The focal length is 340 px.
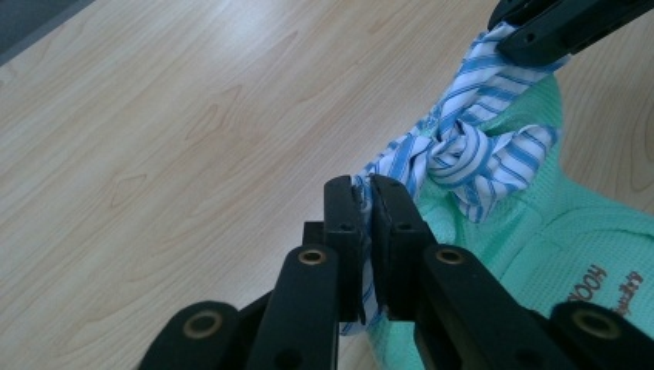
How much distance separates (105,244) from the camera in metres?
0.220

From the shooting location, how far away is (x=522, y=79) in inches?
5.47

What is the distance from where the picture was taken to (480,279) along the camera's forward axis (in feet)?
0.208

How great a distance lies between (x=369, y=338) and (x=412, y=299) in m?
0.125

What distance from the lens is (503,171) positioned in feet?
0.472

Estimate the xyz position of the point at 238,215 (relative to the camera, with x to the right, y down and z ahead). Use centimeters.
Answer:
(-5.9, 2.0, 22.4)

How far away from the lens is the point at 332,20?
0.951ft

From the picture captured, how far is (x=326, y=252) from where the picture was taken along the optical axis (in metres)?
0.075

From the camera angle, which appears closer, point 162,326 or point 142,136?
point 162,326

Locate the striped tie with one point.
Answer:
(477, 85)

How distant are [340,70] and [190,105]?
0.398 ft

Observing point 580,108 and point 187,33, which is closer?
point 580,108

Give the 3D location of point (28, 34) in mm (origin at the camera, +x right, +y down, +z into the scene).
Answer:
(-916, -462, 1022)

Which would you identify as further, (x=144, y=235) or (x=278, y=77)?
(x=278, y=77)

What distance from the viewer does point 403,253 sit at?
0.252ft

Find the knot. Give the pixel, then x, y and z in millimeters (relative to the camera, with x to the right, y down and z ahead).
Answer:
[454, 154], at (52, -12, 136)

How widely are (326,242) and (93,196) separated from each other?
0.227 metres

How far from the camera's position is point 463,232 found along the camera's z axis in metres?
0.199
